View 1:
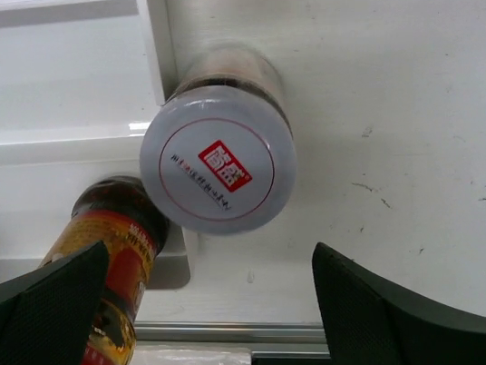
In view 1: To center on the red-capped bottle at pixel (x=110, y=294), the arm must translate left.
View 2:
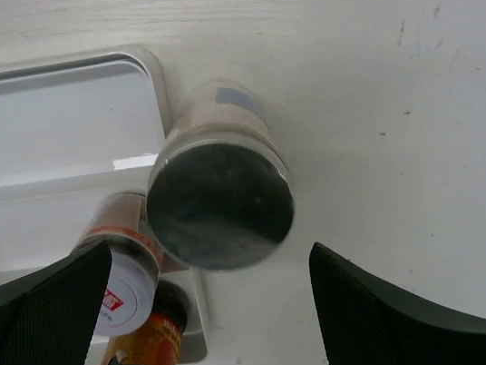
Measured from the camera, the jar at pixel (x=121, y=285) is 211 mm away.
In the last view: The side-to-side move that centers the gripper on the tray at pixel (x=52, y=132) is 123 mm to the left.
